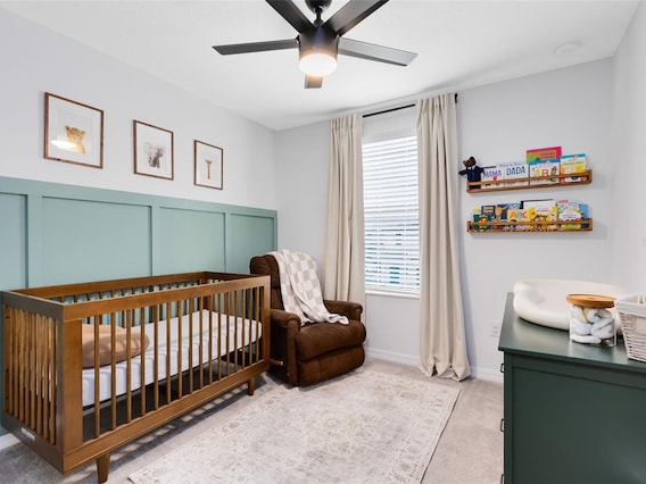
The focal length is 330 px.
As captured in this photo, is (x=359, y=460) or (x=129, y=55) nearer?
(x=359, y=460)

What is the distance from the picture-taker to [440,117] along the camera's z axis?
2902 millimetres

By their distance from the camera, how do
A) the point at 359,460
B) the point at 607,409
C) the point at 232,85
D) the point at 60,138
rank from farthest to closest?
the point at 232,85
the point at 60,138
the point at 359,460
the point at 607,409

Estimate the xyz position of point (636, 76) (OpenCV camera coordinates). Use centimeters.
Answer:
(171, -90, 183)

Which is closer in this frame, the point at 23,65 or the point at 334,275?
the point at 23,65

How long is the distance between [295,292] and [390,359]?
1.15 metres

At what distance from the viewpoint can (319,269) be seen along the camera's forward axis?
143 inches

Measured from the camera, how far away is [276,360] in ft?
8.84

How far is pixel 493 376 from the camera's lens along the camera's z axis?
2787mm

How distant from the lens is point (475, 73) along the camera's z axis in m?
2.60

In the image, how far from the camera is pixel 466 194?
113 inches

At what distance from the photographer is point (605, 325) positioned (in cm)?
91

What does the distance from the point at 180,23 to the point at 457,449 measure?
291cm

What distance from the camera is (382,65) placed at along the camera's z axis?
8.03ft

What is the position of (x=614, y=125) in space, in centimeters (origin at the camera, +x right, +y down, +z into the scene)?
(200, -80, 231)

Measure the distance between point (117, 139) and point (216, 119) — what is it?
101 centimetres

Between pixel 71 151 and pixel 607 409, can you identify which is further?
pixel 71 151

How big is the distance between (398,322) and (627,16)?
264cm

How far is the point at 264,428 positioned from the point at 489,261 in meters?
2.15

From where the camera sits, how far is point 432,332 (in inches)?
114

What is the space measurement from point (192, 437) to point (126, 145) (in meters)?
2.04

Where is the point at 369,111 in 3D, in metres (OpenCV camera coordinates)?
(0.45, -1.29, 3.30)

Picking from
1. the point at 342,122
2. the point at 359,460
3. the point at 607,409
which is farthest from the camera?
the point at 342,122
